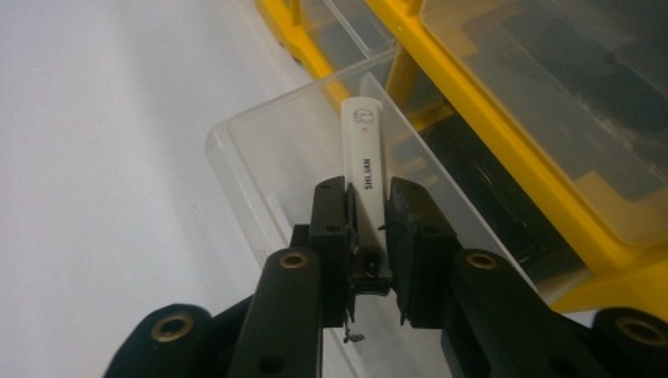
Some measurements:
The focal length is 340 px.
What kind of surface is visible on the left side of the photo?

It is a plain, smooth white surface.

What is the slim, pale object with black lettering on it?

a nail clipper, by the look of it

Which of these is closer to the viewer: pixel (525, 178) or pixel (416, 52)?

Pixel (525, 178), I think.

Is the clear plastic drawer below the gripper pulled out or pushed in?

pulled out

Camera-to-slim white stick near (364, 155) range? (in inches) Round it.

Estimated at 4 inches.

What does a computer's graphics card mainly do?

It produces the images that are shown on the screen.

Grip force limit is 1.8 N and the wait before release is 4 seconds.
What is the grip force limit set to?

1.8 N

